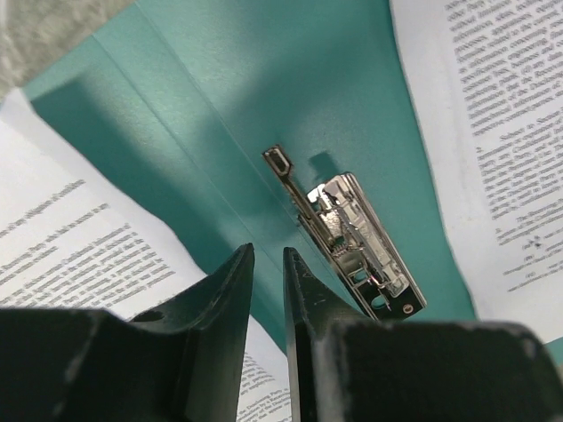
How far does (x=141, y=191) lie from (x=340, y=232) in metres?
0.095

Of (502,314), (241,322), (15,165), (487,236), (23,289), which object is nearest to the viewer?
(241,322)

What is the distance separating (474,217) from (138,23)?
0.183 metres

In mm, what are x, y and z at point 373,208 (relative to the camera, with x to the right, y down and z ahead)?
(46, -1, 175)

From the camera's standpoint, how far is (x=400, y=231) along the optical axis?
18.3cm

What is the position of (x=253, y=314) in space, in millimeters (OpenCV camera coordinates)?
(-16, 57, 191)

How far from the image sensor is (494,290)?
0.205 metres

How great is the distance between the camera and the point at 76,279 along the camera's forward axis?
0.170 meters

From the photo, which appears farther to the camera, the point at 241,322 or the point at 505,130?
the point at 505,130

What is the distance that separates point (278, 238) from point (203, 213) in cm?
3.9

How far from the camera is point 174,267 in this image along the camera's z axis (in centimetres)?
17.3

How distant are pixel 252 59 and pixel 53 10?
76 millimetres

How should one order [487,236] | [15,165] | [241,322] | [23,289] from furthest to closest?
[487,236]
[23,289]
[15,165]
[241,322]

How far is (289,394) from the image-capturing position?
64mm

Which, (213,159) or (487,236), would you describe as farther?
(487,236)

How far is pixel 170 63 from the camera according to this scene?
141 mm

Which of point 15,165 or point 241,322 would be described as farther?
point 15,165

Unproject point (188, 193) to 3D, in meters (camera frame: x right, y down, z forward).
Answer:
(-0.043, -0.008, 0.161)

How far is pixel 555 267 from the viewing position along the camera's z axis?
20.6 centimetres

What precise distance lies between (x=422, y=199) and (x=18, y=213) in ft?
0.629

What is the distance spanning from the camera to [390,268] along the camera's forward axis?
17.7 cm

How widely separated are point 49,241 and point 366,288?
6.22 inches

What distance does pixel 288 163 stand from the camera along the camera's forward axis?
0.147 metres
